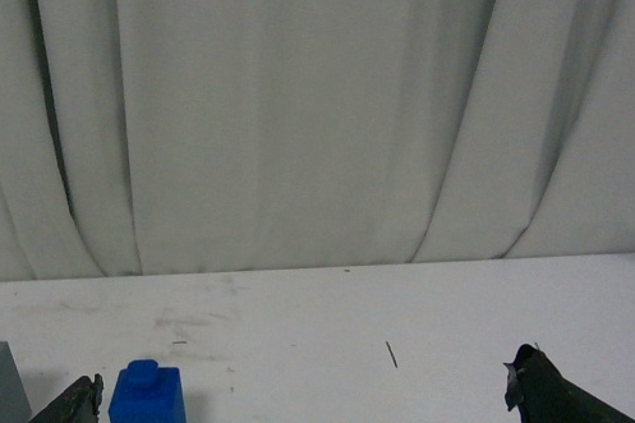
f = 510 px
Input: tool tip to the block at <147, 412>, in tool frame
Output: left: 7.3 centimetres / down: 18.9 centimetres / forward: 17.3 centimetres
